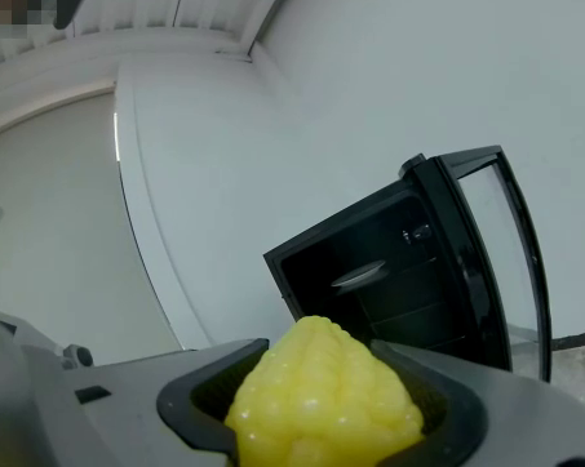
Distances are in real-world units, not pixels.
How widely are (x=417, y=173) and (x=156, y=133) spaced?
1135 millimetres

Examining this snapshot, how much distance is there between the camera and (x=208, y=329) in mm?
682

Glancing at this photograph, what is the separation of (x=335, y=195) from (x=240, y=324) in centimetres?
83.3

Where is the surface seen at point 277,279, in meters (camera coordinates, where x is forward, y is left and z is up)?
(0.451, 0.038, -0.107)

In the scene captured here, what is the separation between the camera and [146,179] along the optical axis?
767 mm

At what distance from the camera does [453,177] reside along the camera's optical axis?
0.695 feet

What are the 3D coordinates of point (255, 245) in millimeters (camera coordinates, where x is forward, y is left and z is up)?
(885, 170, -54)

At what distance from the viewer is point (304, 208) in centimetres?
107.4

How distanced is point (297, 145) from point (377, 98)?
0.580 m

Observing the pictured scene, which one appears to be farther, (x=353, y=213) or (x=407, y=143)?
(x=407, y=143)

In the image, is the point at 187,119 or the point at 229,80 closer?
the point at 187,119

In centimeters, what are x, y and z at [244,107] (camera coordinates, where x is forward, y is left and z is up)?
(115.4, 32.4, 80.5)

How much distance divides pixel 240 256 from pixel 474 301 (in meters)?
0.806

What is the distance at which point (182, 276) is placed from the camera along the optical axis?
28.03 inches

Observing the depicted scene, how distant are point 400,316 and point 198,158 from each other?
112.2 cm

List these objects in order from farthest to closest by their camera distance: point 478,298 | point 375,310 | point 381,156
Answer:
point 381,156
point 375,310
point 478,298

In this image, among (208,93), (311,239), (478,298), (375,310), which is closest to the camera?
(478,298)

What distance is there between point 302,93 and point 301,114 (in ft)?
0.442

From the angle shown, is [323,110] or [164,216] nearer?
[164,216]

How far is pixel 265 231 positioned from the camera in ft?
3.057

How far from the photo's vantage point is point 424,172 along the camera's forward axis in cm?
24.1

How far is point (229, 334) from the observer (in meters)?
0.706

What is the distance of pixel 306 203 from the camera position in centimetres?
109.2
